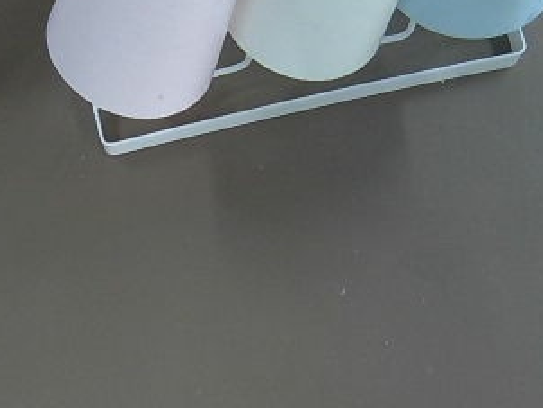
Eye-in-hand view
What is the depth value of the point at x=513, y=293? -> 43.8 cm
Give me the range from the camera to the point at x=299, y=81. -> 46.5 cm
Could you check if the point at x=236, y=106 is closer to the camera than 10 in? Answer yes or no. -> no
